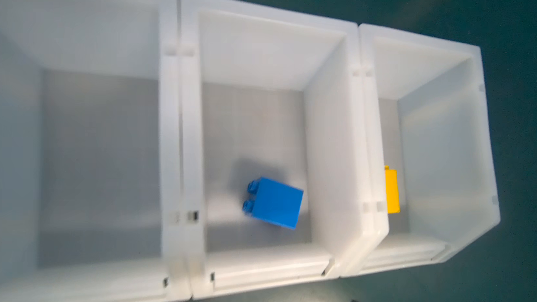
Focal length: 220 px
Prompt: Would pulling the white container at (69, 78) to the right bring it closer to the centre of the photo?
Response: yes

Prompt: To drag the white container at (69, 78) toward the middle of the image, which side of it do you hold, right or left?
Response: right

